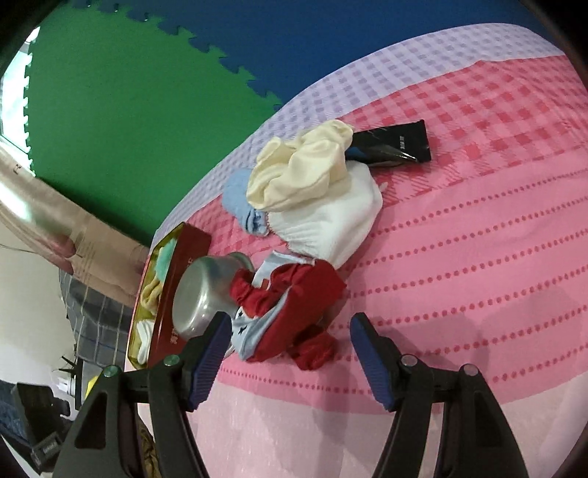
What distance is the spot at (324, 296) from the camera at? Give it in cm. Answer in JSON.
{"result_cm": 12.5}
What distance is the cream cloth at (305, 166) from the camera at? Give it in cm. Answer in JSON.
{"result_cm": 11.9}
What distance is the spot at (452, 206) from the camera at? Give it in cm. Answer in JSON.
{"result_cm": 11.0}
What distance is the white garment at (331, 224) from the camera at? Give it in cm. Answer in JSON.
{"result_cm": 12.7}
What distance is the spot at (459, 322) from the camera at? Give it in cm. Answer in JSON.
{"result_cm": 8.7}
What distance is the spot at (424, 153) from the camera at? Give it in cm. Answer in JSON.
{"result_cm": 12.0}
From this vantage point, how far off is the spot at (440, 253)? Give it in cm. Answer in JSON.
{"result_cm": 10.8}
